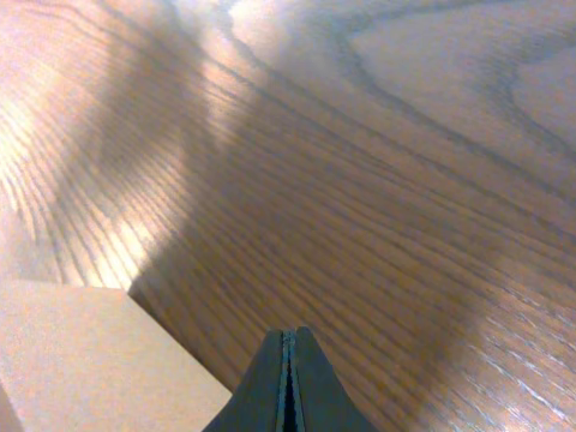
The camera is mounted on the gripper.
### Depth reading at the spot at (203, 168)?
10.0 inches.

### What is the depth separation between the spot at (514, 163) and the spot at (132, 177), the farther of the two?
5.6 inches.

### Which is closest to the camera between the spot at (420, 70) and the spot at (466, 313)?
The spot at (466, 313).

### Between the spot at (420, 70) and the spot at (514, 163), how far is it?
2.6 inches.

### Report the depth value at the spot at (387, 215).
7.0 inches.

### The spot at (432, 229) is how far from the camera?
6.5 inches.

